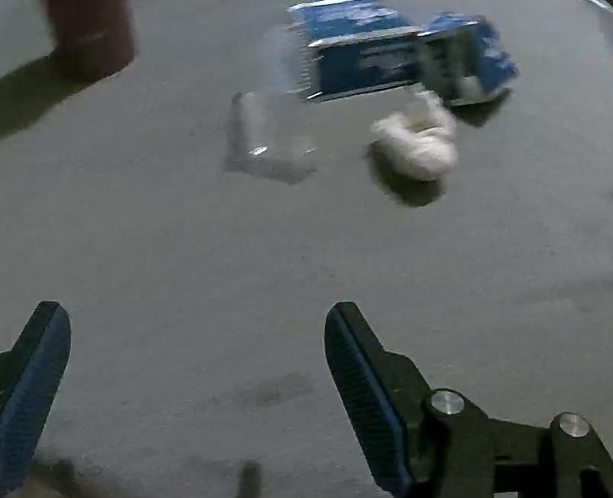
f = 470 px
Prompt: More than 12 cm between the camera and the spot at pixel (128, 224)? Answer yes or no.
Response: yes

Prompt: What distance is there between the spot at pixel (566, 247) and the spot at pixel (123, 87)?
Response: roughly 32.3 cm

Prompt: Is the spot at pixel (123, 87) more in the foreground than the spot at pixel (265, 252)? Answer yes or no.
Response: no

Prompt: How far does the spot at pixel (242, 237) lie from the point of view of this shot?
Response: roughly 24.7 cm

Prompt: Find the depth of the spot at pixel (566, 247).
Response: roughly 27.3 cm

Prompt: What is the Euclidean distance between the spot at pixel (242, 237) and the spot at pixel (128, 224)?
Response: roughly 6.3 cm

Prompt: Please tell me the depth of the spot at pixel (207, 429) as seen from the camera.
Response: roughly 19.3 cm

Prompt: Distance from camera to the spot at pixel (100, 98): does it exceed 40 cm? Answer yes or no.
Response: no

